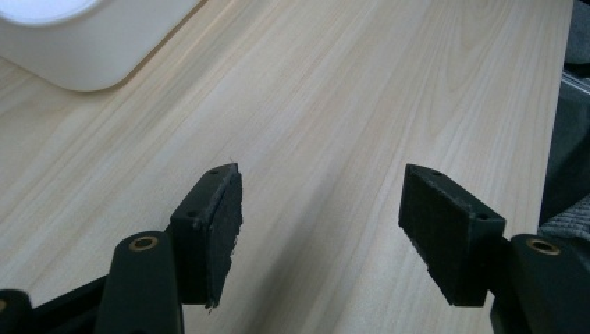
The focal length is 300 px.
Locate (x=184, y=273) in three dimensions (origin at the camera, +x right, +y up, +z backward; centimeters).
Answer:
(-2.6, -2.5, -7.1)

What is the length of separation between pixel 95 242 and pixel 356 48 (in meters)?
0.180

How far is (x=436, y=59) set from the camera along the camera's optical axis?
0.201 metres

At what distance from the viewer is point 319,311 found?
0.131 meters

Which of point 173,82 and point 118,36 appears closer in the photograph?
point 118,36

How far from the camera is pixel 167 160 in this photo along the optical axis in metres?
0.149

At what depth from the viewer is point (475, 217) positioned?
2.52 inches

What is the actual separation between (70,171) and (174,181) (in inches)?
1.87

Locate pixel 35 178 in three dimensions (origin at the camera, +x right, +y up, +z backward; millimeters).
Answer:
(-118, -5, -136)

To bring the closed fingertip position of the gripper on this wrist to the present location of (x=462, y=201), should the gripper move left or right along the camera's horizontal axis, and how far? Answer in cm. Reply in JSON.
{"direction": "right", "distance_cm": 2.9}

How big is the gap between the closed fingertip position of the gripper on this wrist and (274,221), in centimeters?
4.0

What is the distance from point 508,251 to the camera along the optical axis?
0.201 feet

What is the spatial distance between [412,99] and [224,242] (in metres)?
0.150

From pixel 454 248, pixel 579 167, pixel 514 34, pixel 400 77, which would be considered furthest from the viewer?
pixel 579 167

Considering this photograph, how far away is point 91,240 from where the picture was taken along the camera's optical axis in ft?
0.426

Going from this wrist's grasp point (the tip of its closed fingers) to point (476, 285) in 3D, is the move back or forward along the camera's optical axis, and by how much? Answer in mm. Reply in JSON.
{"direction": "back", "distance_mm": 46}

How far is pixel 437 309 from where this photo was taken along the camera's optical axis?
0.452 ft

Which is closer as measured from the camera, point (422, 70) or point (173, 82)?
point (173, 82)

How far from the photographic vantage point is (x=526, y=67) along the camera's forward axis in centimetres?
21.0

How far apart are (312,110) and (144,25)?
9.9 centimetres

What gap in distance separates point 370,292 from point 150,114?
0.140 meters

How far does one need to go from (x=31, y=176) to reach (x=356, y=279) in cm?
15.6

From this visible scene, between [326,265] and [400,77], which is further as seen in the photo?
[400,77]

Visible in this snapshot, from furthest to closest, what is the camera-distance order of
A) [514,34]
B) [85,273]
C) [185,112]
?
[514,34] > [185,112] > [85,273]

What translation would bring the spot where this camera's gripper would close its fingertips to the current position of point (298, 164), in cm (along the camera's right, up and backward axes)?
(-0.8, 0.9, -4.4)

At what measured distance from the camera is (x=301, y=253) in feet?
0.459

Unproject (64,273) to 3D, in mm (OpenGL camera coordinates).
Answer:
(-95, -44, -123)
